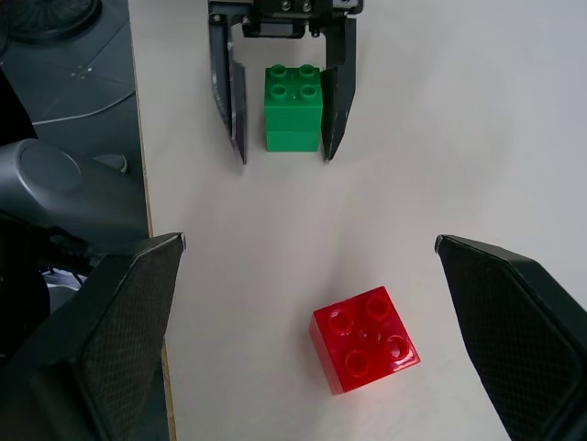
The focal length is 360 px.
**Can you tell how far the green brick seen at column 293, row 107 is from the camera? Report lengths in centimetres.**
18.3 cm

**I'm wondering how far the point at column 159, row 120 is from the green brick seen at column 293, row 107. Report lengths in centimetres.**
9.5 cm

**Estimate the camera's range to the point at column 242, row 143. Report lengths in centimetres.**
19.8 cm

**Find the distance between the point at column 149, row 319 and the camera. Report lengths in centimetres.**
7.6 cm

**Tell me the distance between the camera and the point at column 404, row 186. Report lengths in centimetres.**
20.3 cm

